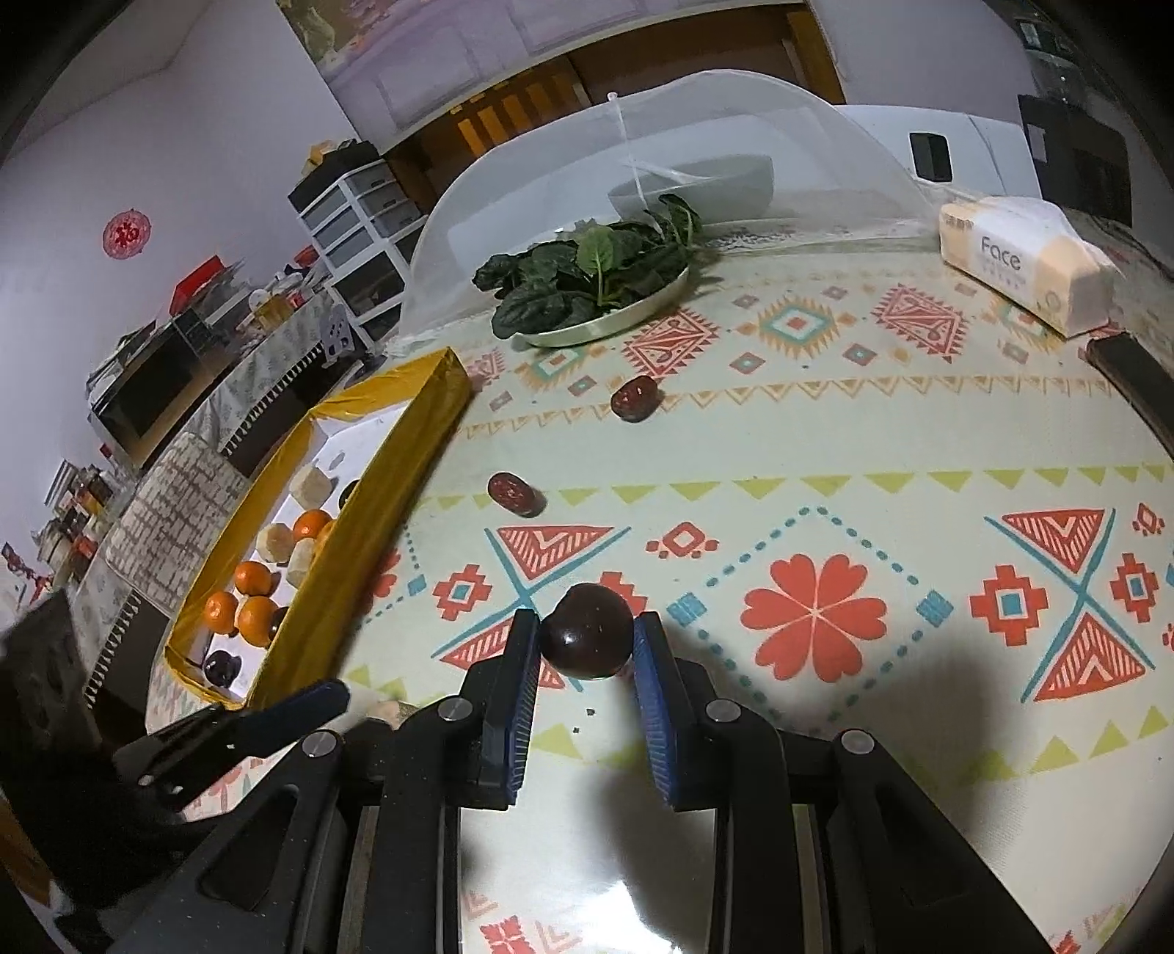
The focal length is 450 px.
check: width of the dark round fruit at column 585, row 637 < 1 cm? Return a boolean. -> False
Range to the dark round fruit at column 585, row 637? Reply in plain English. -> The dark round fruit at column 585, row 637 sits about 11.4 cm away.
